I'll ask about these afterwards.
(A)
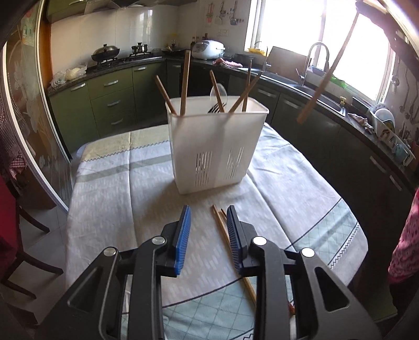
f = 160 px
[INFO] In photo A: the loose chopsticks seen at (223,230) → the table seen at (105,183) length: 0.253 m
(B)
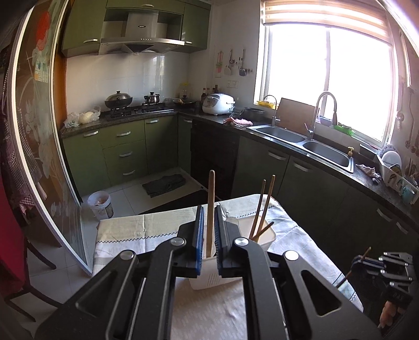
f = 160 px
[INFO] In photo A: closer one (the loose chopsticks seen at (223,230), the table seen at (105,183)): the loose chopsticks
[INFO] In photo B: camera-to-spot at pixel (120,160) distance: 1.494 m
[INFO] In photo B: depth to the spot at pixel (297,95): 1.261 m
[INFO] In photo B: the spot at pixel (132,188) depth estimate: 1.706 m
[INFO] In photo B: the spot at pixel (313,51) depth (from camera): 0.941 m
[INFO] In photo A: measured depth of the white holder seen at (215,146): 0.228 m
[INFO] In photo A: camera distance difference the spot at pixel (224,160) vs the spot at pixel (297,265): 0.195 m
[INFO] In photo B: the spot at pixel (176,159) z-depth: 1.977 m
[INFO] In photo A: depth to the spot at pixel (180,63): 1.268 m
